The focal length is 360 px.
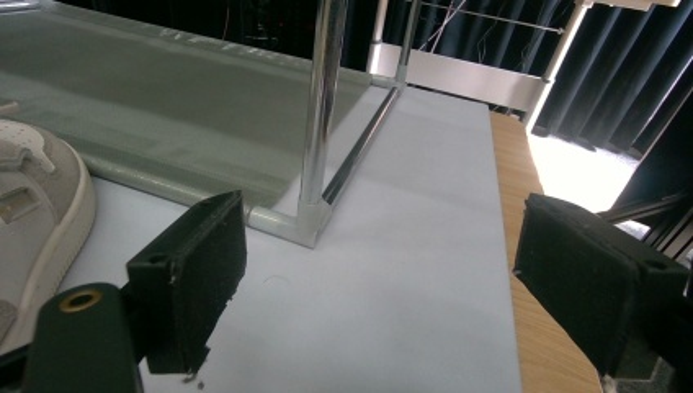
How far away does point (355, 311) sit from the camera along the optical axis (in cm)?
15.0

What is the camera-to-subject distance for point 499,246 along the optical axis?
0.199 m

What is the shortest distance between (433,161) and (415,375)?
171mm

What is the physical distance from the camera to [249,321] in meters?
0.139

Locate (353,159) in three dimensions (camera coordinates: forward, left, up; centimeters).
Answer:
(24.2, -0.5, 2.5)

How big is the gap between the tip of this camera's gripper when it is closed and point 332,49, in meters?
0.061

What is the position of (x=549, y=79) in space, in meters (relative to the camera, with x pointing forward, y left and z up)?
(1.399, -0.809, 0.462)

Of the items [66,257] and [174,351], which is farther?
[66,257]

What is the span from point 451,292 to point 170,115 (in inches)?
9.14

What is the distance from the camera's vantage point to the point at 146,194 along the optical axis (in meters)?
0.192

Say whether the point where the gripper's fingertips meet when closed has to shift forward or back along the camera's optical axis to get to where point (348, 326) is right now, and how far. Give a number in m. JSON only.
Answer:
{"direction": "forward", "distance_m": 0.032}

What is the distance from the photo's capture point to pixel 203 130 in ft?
0.836

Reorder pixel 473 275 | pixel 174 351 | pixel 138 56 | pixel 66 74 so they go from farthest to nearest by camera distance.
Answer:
pixel 138 56
pixel 66 74
pixel 473 275
pixel 174 351

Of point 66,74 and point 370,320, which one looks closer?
point 370,320

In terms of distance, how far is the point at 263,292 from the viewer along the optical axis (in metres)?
0.151

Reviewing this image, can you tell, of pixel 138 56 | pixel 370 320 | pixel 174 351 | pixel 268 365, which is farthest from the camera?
pixel 138 56

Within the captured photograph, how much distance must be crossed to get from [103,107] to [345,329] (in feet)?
0.803

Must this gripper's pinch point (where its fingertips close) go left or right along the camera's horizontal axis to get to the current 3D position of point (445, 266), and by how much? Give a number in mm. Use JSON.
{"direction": "right", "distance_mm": 41}

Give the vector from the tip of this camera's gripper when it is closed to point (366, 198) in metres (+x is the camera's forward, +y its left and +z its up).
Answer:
(0.105, -0.004, 0.005)

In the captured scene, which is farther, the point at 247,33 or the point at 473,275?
the point at 247,33

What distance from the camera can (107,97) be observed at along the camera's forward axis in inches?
10.79

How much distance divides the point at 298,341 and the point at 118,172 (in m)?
0.139

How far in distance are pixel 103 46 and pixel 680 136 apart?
51.85 inches

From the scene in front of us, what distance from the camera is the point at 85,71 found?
1.020 feet

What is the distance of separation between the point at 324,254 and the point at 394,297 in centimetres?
3.9

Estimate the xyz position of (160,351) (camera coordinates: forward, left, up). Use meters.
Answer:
(0.065, 0.034, -0.028)

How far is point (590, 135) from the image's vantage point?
195.6cm
